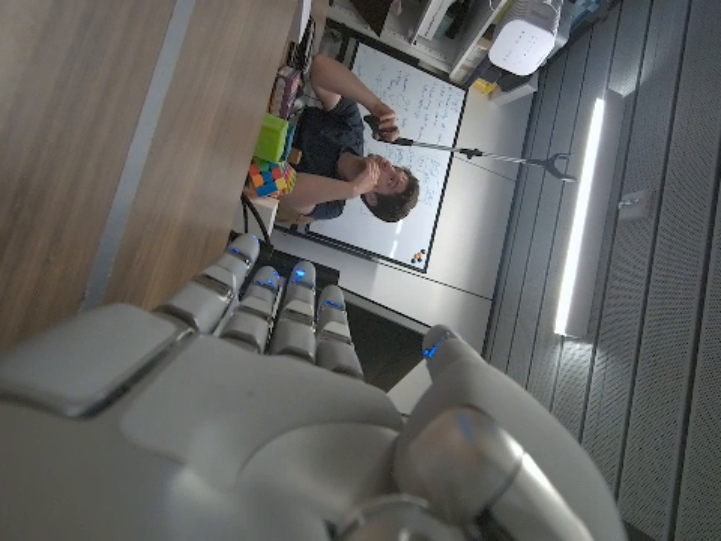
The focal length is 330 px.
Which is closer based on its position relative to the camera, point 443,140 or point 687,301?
point 687,301

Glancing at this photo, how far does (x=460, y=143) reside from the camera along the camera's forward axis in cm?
239.5

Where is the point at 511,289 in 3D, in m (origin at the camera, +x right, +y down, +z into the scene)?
(1.021, 0.120, 2.254)

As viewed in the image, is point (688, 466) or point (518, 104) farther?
point (518, 104)

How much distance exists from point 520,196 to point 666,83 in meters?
0.924

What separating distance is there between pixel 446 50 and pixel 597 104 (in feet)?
3.351

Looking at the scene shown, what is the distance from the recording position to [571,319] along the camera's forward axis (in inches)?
64.46

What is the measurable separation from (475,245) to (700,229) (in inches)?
47.04

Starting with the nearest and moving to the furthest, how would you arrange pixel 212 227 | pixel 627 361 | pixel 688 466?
pixel 212 227 < pixel 688 466 < pixel 627 361

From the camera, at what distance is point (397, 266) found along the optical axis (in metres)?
2.145

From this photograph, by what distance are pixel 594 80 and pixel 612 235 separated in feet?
3.284

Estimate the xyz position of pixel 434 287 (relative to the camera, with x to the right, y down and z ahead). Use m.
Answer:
(0.519, 0.114, 2.319)

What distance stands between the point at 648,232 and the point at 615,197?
26.8 cm

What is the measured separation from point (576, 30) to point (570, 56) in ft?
0.479

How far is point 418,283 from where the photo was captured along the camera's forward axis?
7.523ft

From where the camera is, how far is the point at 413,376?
89.19 inches

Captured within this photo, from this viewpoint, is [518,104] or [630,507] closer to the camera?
[630,507]

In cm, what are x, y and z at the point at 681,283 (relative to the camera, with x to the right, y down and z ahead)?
(126.2, 4.8, 131.6)

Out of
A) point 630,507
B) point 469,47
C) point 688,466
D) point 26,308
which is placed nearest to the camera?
point 26,308

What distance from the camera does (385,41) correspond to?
2.203 metres

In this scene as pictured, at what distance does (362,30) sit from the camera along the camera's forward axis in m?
2.143

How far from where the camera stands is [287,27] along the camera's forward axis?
1.464ft

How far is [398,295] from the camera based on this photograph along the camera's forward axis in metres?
2.262
